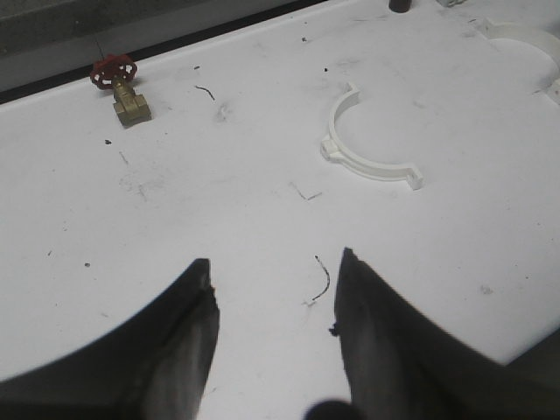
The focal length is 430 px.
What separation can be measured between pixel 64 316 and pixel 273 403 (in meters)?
0.185

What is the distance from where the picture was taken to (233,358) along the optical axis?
340 mm

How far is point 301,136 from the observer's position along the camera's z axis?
472 mm

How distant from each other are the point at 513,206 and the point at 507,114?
0.425 ft

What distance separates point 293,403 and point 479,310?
0.174 metres

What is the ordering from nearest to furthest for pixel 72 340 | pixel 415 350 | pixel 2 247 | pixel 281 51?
pixel 415 350
pixel 72 340
pixel 2 247
pixel 281 51

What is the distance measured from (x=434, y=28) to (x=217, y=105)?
320mm

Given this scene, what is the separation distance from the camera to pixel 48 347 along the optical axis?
13.50 inches

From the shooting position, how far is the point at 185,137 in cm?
47.0

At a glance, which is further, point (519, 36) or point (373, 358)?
point (519, 36)

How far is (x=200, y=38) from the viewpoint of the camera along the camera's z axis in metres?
0.565

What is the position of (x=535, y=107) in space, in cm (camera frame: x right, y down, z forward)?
(29.7, -9.7, 50.3)

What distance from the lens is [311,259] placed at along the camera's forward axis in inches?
15.31

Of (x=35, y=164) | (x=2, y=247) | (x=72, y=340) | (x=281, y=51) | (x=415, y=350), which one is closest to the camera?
(x=415, y=350)

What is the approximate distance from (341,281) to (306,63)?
462 mm

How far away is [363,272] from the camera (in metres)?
0.111

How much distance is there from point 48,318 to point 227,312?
14.7 cm

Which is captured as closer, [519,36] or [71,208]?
[71,208]

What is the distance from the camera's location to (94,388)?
0.061m

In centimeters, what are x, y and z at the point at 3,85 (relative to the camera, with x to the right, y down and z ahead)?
(-31.4, -11.9, 48.9)

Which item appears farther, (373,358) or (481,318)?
(481,318)

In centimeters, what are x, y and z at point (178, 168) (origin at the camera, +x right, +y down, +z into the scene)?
(-10.7, -2.3, 44.6)

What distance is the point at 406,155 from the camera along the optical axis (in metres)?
0.459
